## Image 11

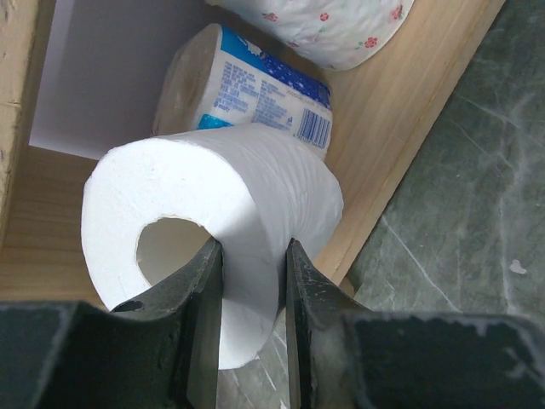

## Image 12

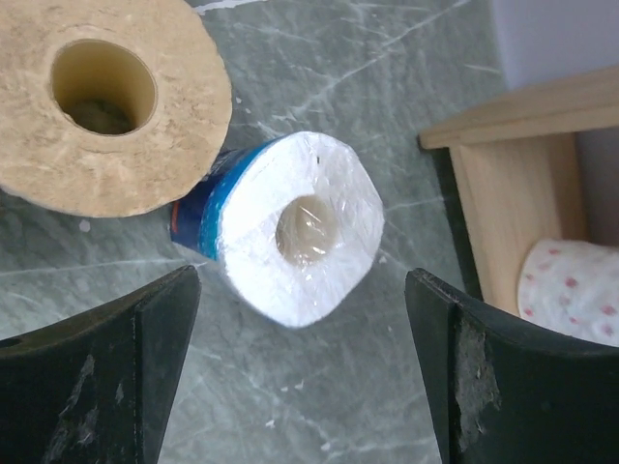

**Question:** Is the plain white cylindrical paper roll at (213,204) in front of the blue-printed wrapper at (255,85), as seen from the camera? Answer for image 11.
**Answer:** Yes.

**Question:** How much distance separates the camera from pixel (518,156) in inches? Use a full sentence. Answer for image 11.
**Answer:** The distance from the camera to pixel (518,156) comes out to 8.8 inches.

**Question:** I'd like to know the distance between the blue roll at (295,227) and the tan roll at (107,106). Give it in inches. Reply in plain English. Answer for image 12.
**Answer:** Straight-line distance, the blue roll at (295,227) to the tan roll at (107,106): 6.0 inches.

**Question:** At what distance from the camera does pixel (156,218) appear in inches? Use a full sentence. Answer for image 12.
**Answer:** Pixel (156,218) sits 10.8 inches from the camera.

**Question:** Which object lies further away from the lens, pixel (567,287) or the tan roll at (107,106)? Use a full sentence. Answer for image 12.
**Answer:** Comparing how far pixel (567,287) and the tan roll at (107,106) are from the camera, the farther is pixel (567,287).

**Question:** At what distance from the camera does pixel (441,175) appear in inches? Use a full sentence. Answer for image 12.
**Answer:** Measured from the camera, pixel (441,175) is 16.9 inches away.

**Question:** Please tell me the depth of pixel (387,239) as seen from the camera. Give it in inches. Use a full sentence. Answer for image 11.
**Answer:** Along the camera's viewing axis, pixel (387,239) is 11.6 inches out.

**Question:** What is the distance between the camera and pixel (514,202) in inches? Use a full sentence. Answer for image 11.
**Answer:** The distance from the camera to pixel (514,202) comes out to 8.7 inches.

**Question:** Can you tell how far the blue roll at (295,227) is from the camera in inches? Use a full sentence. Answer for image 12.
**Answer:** The blue roll at (295,227) lies at roughly 8.3 inches from the camera.

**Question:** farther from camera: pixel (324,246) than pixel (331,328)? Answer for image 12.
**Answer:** No.

